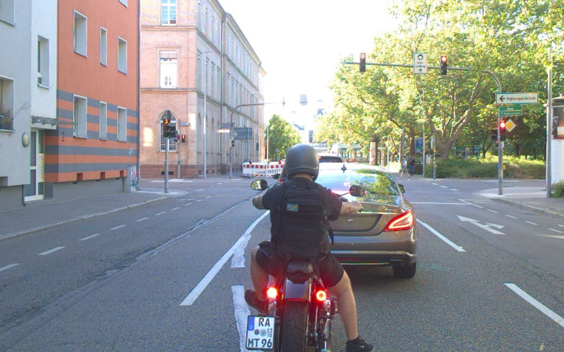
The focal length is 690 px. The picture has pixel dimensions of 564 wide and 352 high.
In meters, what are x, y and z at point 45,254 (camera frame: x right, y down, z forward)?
(-3.85, 1.22, 11.58)

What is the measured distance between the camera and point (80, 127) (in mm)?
25045

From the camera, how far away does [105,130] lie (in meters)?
27.3

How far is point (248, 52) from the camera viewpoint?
79.2 meters

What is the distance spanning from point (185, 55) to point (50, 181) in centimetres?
2738

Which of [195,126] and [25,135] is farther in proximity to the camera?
[195,126]

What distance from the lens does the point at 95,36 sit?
25759 mm

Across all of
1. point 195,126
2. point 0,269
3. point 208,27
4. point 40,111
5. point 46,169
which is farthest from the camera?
point 208,27

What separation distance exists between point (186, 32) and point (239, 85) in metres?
23.1

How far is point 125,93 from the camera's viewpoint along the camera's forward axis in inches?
1170

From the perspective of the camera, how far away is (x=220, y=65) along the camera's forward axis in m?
59.9

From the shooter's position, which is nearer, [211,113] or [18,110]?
[18,110]

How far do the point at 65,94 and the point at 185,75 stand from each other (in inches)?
1028

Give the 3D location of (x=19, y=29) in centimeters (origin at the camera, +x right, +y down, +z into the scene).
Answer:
(-725, -387, 1951)

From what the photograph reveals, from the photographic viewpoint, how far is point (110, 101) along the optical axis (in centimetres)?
2766

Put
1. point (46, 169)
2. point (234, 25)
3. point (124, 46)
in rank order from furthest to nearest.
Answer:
point (234, 25) > point (124, 46) > point (46, 169)

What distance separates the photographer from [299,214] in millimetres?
4790

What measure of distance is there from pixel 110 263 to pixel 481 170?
44702 mm

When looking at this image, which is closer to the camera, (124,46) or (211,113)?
(124,46)

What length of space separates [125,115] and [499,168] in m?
30.0

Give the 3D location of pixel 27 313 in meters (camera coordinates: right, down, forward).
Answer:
(-2.60, 1.34, 7.30)

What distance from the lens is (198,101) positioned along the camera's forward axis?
4974cm

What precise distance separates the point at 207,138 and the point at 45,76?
3241cm
